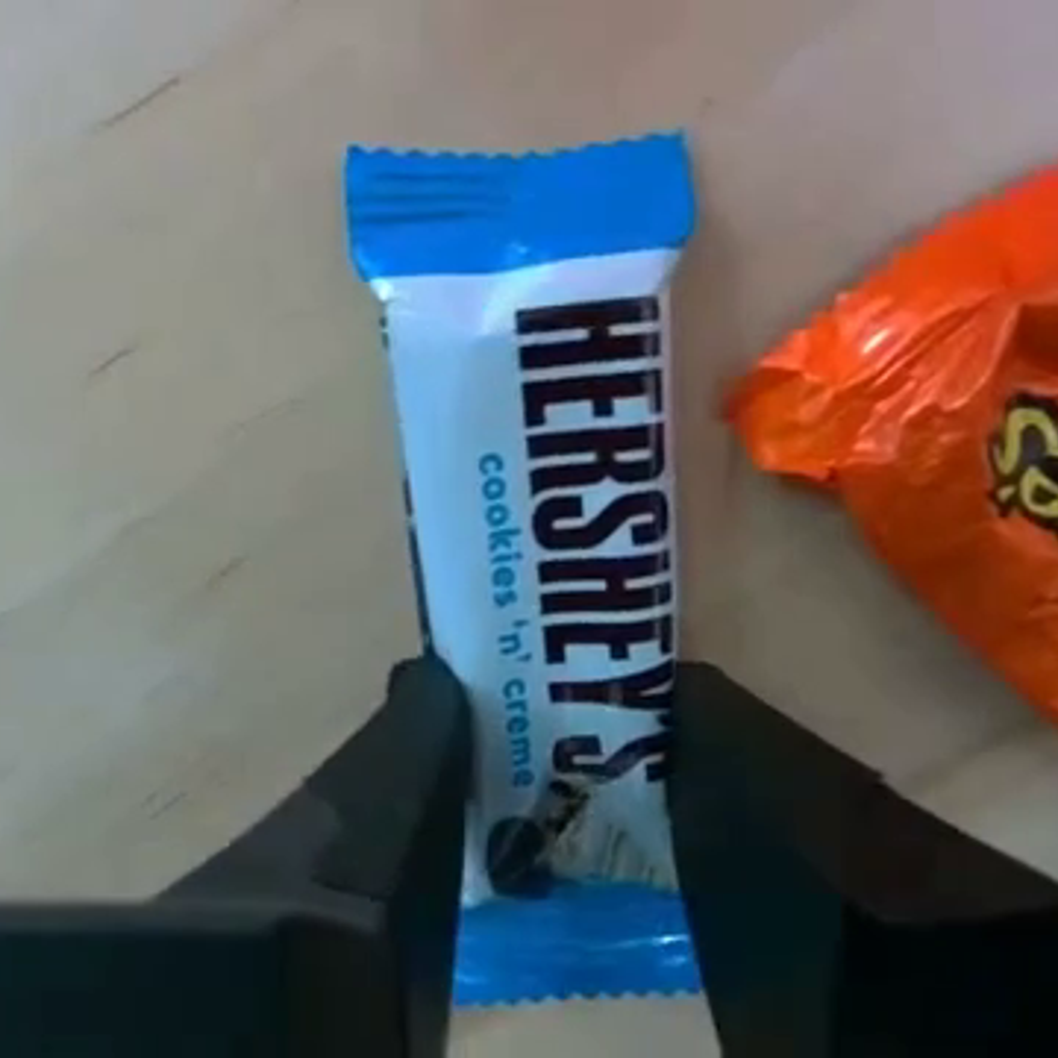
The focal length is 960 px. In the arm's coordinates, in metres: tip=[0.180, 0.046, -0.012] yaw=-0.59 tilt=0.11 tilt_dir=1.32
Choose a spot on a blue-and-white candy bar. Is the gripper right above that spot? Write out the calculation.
Blue-and-white candy bar: at (539, 501)
Spot straight below the gripper: (560, 703)
Gap right in the image ~ -0.003 m
Gap up in the image ~ 0.027 m
Image right, in the arm's axes = (cos(yaw), sin(yaw)) = (cos(-0.59), sin(-0.59)) = (0.831, -0.556)
Image up, in the arm's axes = (-sin(yaw), cos(yaw)) = (0.556, 0.831)
Move = gap right * image right + gap up * image up = -0.003 * (0.831, -0.556) + 0.027 * (0.556, 0.831) = (0.013, 0.024) m
New position = tip + move = (0.180, 0.046) + (0.013, 0.024) = (0.193, 0.070) m
Length of the move = sqrt(0.013**2 + 0.024**2) = 0.027 m
Lined up (within 0.02 m)? 0.027 >= 0.02, so no
